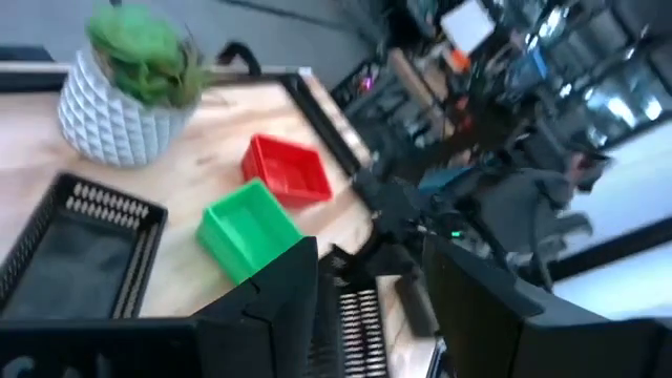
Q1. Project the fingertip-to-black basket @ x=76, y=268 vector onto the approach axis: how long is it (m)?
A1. 0.212

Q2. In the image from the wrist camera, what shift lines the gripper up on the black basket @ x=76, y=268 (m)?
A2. left 0.292 and down 0.143

